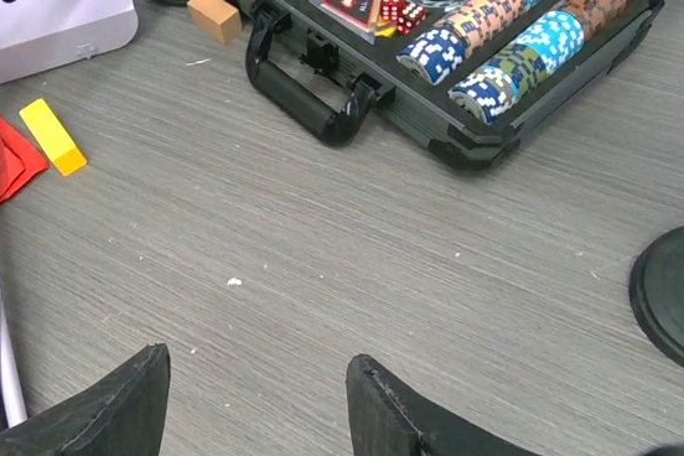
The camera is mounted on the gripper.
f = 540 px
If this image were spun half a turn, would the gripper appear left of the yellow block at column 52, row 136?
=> yes
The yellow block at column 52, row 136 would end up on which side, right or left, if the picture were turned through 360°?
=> left
